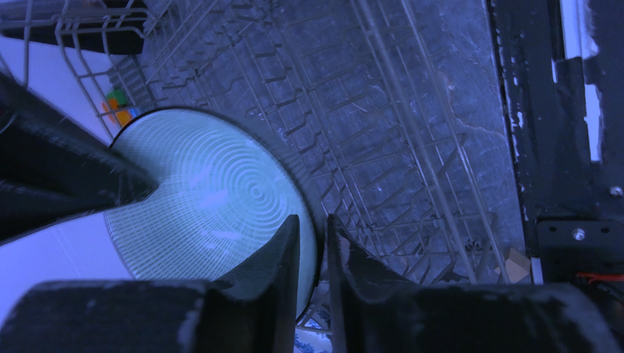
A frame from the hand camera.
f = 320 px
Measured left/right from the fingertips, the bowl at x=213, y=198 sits 2 in to the left.
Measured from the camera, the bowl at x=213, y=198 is 7 in away.
